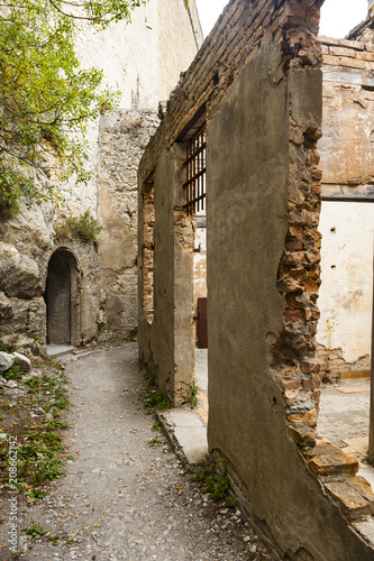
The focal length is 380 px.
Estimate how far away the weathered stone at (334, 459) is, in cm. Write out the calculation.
Opposite edges: (307, 463), (357, 460)
Physical span ≈ 26.8 cm
Apparent span = √((357 − 307)² + (463 − 460)²) = 50 px
Distance = focal length × physical span / apparent span = 380 × 26.8 / 50 = 203.7 cm
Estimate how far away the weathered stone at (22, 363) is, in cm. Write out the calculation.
Opposite edges: (15, 351), (28, 371)
Physical span ≈ 39.7 cm
Apparent span = √((28 − 15)² + (371 − 351)²) = 24 px
Distance = focal length × physical span / apparent span = 380 × 39.7 / 24 = 628.6 cm
